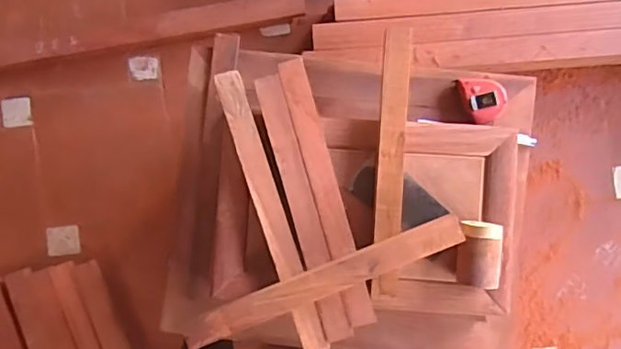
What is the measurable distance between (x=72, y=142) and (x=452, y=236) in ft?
3.233

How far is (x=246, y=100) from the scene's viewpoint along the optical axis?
704mm

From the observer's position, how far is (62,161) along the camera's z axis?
131.0cm

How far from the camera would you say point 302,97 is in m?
0.690

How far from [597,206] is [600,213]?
0.058 feet

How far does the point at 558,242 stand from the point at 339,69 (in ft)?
2.473

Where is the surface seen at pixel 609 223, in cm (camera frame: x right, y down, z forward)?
(66.6, 11.0, 126.2)

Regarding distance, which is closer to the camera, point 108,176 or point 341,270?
point 341,270

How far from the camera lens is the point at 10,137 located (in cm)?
130.8

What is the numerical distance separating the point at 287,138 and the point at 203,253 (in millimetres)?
213

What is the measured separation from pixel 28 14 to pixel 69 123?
0.871ft

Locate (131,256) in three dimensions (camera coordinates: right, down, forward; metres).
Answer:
(-0.408, 0.188, 1.293)

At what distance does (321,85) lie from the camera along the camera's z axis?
2.545 feet

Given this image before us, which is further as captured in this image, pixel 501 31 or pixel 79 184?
pixel 79 184

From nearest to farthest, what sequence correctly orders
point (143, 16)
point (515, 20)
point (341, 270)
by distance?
point (341, 270) < point (515, 20) < point (143, 16)

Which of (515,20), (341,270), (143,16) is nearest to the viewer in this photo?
(341,270)

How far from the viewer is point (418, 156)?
0.731 m

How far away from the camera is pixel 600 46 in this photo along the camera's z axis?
116.0 cm

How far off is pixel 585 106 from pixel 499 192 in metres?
0.711

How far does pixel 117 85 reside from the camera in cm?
130.3

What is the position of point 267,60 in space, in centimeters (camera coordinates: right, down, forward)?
(-6.1, -16.4, 81.4)

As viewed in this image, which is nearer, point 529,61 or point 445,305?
point 445,305

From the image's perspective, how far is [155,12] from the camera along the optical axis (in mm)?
1303
